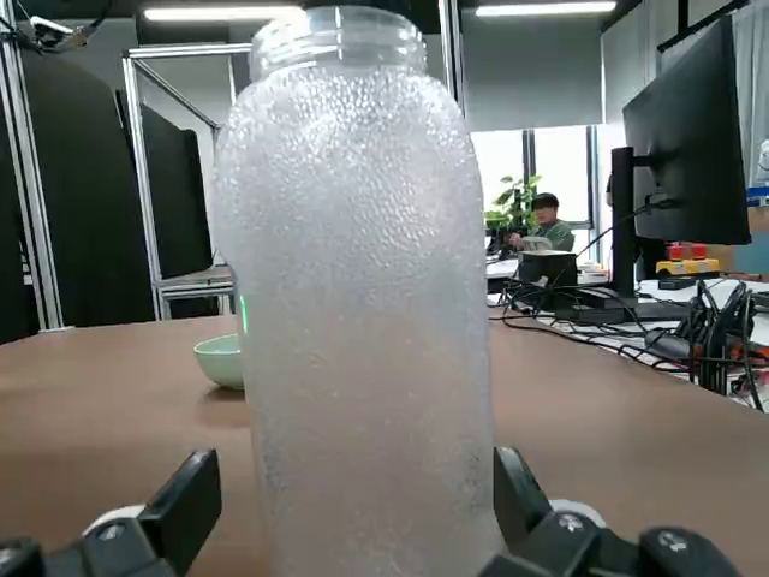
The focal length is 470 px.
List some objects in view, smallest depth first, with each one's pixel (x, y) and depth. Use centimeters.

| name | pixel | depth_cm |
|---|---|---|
| clear plastic bottle | [349, 225] | 12.0 |
| black cable bundle | [709, 331] | 52.1 |
| light green bowl | [219, 358] | 56.2 |
| black computer monitor | [684, 124] | 75.7 |
| black box | [559, 268] | 100.7 |
| black box | [679, 283] | 120.5 |

